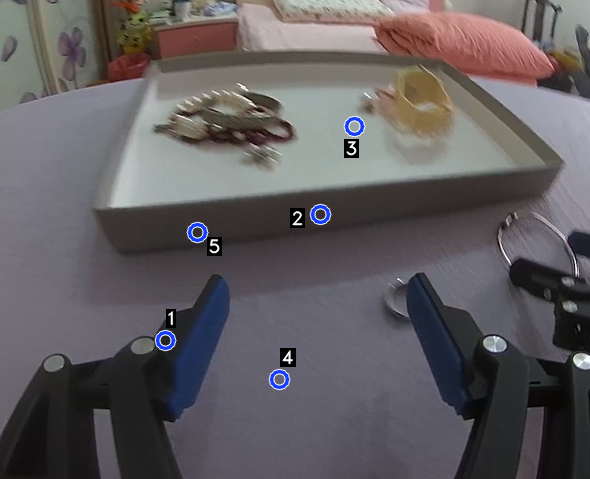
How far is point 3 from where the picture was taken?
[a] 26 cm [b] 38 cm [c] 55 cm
[a]

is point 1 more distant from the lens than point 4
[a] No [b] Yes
[a]

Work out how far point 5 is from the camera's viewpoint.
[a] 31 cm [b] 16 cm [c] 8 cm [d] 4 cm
[b]

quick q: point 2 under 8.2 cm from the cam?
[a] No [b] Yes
[a]

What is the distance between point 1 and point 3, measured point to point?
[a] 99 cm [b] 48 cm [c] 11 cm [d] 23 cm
[d]

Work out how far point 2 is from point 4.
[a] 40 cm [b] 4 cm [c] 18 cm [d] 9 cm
[d]

